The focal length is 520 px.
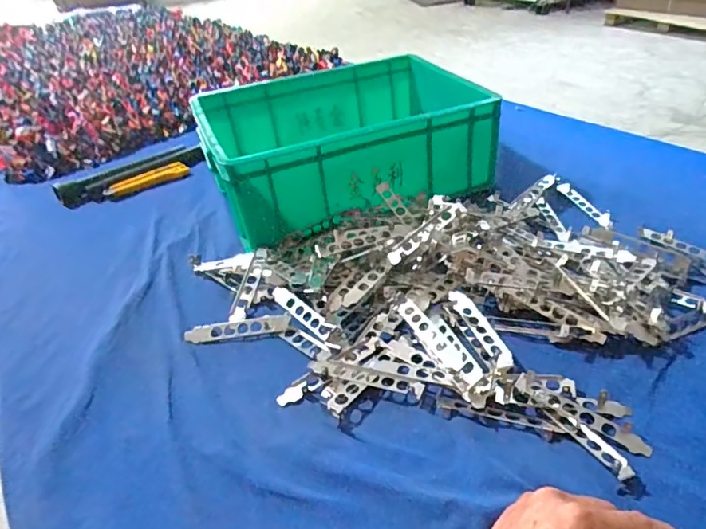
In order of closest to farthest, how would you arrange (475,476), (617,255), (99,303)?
1. (475,476)
2. (617,255)
3. (99,303)

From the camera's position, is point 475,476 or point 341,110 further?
point 341,110

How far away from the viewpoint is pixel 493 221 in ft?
2.169

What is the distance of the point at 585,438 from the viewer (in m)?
0.419

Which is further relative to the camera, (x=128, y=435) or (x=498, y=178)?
(x=498, y=178)

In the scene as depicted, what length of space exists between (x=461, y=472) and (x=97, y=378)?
1.284 feet

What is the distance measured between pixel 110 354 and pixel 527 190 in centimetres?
59.8

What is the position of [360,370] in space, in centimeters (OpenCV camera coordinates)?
(0.9, 10.5, 51.1)

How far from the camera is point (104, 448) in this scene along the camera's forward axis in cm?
49.2

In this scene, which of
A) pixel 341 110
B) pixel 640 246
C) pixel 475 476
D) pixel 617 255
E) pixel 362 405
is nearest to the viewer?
pixel 475 476

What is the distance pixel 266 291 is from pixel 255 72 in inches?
35.97

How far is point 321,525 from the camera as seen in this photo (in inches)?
15.94

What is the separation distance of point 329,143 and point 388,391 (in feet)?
1.099

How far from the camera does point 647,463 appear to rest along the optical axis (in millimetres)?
400

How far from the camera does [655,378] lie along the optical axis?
1.527 feet

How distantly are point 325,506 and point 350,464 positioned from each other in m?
0.040

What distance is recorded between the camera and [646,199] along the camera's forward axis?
72.9 centimetres

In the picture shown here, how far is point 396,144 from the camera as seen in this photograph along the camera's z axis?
0.707 m

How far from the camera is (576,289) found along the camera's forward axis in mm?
526

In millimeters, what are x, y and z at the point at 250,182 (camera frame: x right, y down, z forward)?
(-126, -102, 657)

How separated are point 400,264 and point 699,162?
564mm

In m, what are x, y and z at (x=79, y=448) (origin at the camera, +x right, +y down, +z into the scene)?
(-0.249, 0.168, 0.495)

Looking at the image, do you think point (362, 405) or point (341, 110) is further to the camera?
point (341, 110)
